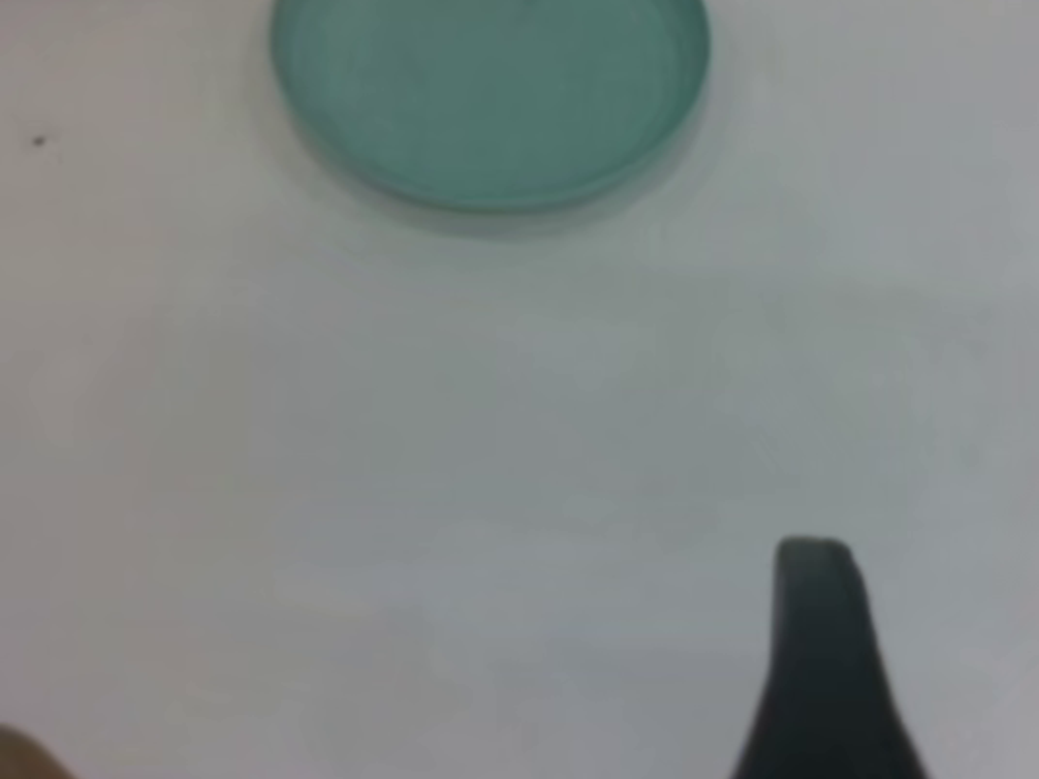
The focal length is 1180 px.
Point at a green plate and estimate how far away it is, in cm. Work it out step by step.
Pixel: (489, 43)
Edge pixels: (270, 46), (708, 46)
Size in pixels = 708 - 270 = 438 px
Real size ≈ 20.3 cm
Depth = focal length × real size / size in pixels = 1180 × 20.3 / 438 = 54.7 cm
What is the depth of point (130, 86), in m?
0.54
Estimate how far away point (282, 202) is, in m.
0.51
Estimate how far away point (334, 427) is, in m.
0.46
